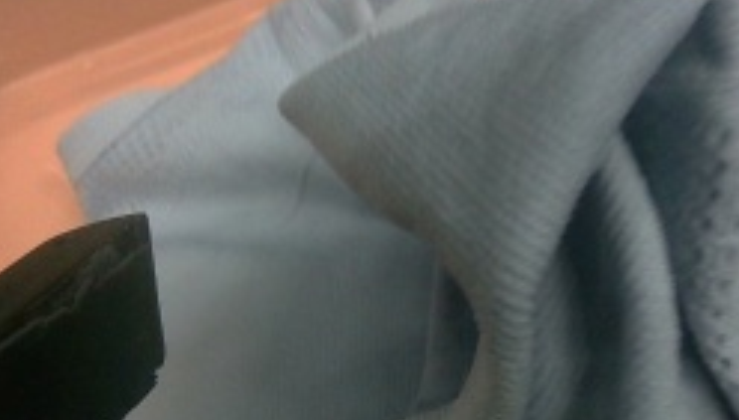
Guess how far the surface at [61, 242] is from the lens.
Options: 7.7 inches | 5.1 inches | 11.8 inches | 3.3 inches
3.3 inches
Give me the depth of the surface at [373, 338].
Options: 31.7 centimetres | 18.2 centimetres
18.2 centimetres
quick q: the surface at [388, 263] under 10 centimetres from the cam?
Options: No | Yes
No
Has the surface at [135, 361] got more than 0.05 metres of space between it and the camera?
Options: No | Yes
Yes
